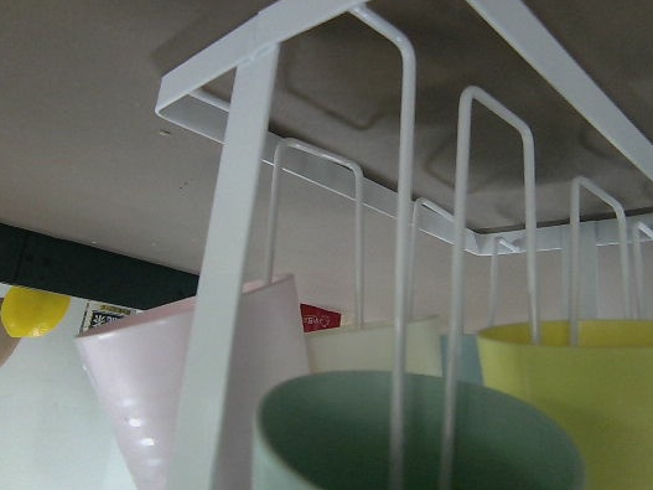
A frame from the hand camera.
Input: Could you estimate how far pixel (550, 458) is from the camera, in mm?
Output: 140 mm
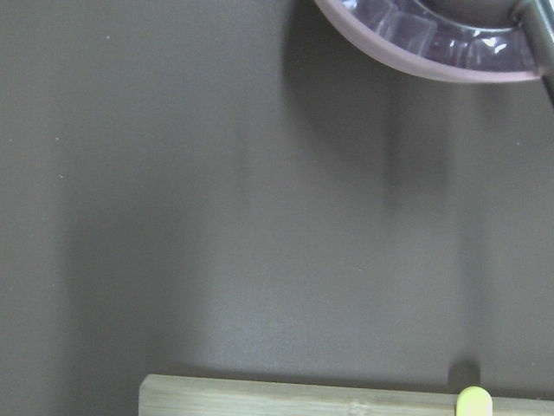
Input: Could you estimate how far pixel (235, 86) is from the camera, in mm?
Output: 265 mm
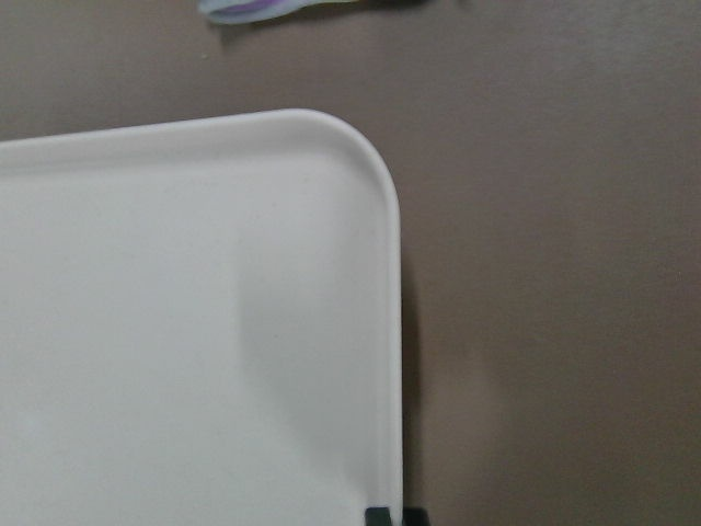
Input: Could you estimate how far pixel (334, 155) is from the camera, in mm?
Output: 189 mm
